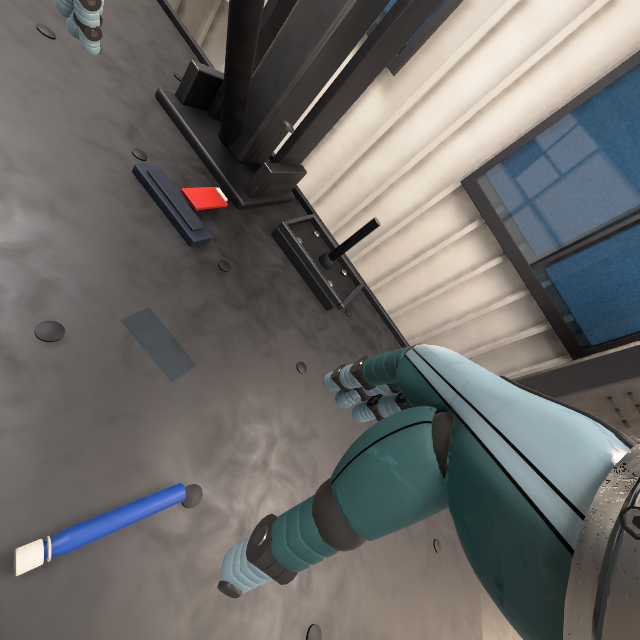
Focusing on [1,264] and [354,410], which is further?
[1,264]

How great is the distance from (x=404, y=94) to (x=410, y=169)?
1.500 ft

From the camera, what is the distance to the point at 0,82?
0.458 meters

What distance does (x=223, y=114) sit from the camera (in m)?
0.686

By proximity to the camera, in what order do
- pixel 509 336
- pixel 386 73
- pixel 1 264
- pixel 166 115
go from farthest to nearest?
pixel 509 336 > pixel 386 73 > pixel 166 115 > pixel 1 264

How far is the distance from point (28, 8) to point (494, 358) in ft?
9.460

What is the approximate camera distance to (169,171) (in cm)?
63.4

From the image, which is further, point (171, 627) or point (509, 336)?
point (509, 336)

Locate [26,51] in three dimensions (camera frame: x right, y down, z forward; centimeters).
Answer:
(-52.6, -48.2, 51.5)

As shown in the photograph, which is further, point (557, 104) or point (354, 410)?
point (557, 104)

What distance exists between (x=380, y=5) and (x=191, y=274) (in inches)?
26.94

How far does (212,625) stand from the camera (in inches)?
13.66

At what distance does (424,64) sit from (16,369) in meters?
2.461

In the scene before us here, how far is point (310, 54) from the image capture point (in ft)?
2.003

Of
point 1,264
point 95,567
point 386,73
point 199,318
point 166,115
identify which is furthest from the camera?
point 386,73

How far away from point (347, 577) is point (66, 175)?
2.705ft

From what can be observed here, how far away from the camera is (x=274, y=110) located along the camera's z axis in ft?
2.263

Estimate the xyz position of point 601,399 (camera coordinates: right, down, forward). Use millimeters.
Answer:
(1389, 392, 1418)

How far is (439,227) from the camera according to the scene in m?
2.164

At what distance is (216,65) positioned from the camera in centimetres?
235.4

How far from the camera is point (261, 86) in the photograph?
26.61 inches

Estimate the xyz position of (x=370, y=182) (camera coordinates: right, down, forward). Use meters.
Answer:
(0.393, -1.070, 2.234)
